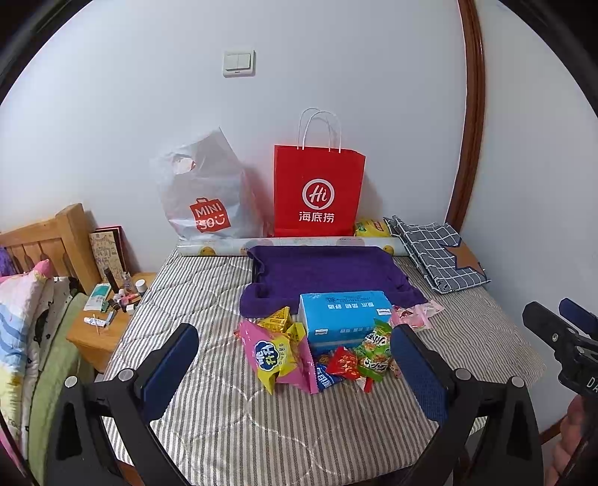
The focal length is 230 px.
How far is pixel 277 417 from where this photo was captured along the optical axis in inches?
9.65

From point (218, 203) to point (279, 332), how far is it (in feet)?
1.217

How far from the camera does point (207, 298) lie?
440mm

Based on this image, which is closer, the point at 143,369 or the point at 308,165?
the point at 143,369

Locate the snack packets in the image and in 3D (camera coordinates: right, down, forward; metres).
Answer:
[326, 377], at (0.044, 0.163, 0.286)

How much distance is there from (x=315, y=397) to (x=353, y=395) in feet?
0.176

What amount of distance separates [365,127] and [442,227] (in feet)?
1.411

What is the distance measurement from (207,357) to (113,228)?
0.685 m

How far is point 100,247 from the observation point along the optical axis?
0.640 m

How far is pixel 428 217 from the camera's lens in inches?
30.28

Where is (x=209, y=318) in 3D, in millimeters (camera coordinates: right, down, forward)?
(-156, 108, 393)

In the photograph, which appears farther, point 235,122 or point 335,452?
point 235,122

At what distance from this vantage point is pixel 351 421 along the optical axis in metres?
0.239

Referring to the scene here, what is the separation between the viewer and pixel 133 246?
2.367 feet

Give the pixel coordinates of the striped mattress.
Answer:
(209, 423)

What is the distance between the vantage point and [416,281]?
0.531 meters

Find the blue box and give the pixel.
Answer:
[344, 318]

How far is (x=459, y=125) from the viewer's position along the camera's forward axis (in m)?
0.566

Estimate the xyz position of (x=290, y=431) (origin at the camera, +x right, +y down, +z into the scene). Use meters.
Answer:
(-0.005, 0.215, 0.228)

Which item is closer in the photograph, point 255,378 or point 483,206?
point 255,378
